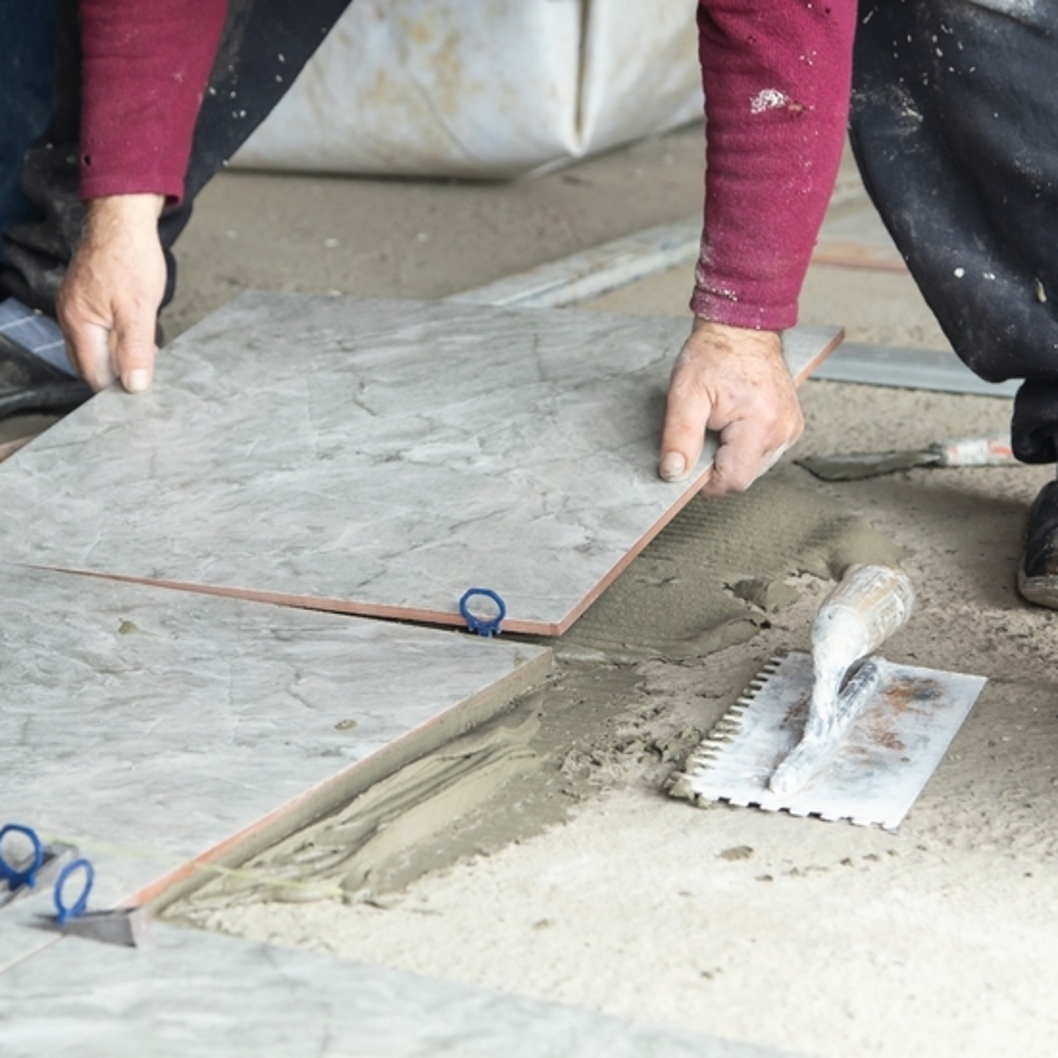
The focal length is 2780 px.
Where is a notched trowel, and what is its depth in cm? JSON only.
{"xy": [835, 720], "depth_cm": 187.7}
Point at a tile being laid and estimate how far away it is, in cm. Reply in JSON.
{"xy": [362, 462], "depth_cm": 223.5}
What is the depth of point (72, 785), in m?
1.76
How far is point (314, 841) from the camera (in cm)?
173.5
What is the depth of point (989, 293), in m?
2.25
